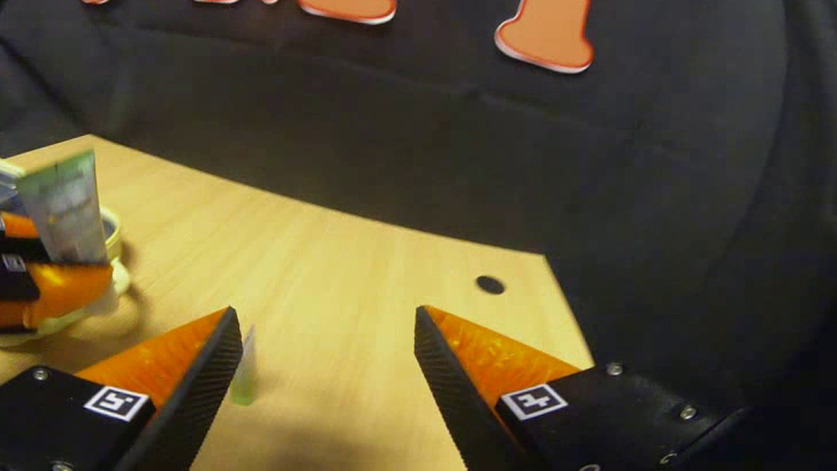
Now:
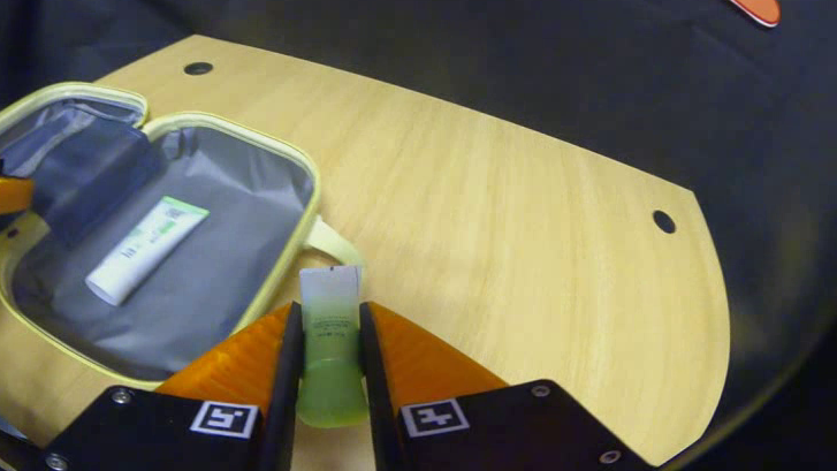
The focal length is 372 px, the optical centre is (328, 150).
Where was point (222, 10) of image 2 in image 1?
[107, 115]
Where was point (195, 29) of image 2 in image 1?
[87, 129]
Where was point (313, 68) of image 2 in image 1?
[167, 166]
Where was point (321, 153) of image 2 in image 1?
[146, 227]
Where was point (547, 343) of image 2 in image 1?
[308, 381]
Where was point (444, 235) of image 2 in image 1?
[225, 289]
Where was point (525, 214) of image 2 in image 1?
[313, 278]
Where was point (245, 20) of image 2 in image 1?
[120, 123]
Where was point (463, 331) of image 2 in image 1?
hidden
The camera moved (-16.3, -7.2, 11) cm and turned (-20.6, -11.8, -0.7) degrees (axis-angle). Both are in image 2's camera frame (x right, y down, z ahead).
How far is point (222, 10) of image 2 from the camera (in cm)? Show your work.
In image 1: (107, 115)
Lens distortion: too large to triangulate
Estimated depth: about 68.9 cm
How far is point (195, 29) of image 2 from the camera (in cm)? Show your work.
In image 1: (87, 129)
Lens distortion: too large to triangulate
Estimated depth: about 76.0 cm
